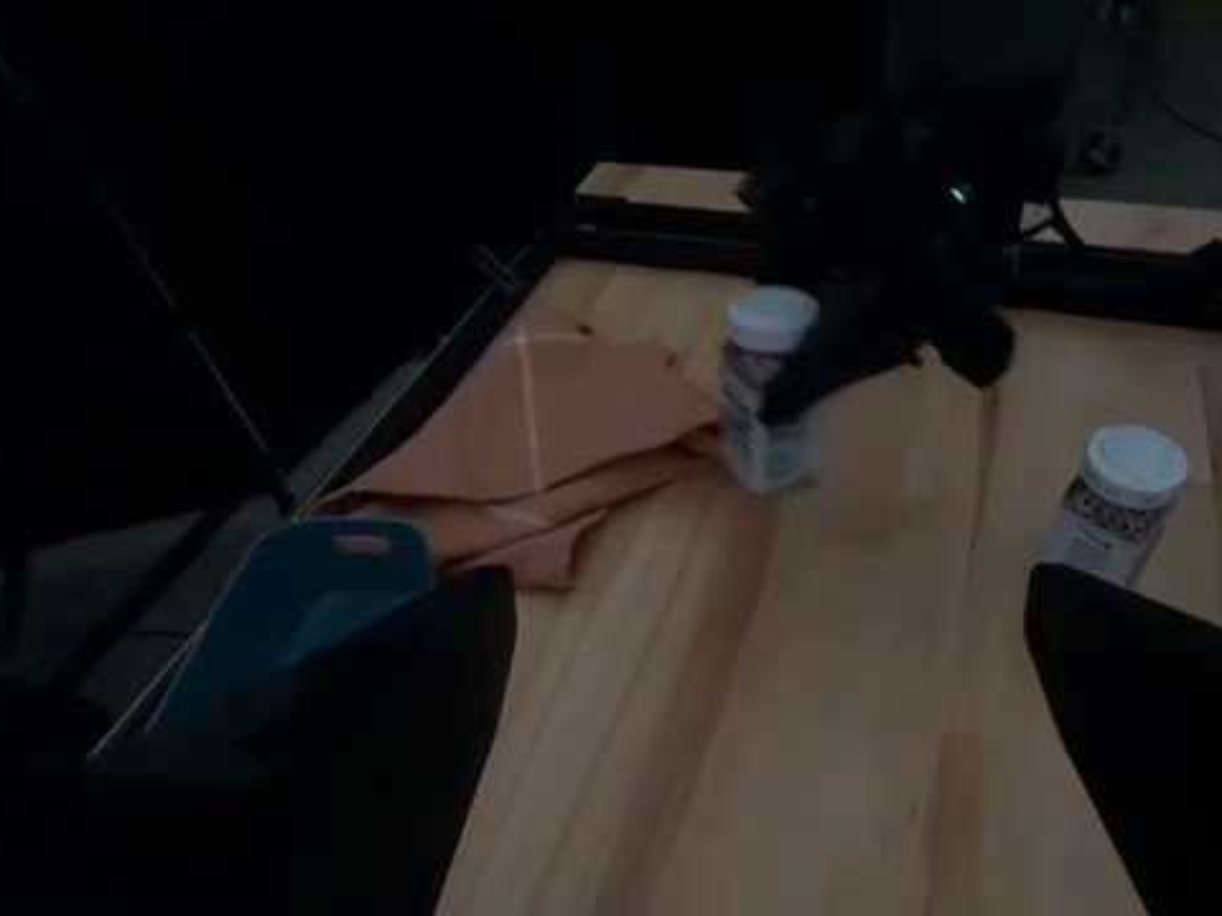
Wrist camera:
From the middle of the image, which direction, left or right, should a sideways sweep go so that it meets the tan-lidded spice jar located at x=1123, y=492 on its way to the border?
right

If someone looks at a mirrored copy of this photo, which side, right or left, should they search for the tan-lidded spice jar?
left

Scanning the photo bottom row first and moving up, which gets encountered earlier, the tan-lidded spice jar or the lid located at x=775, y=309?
the tan-lidded spice jar

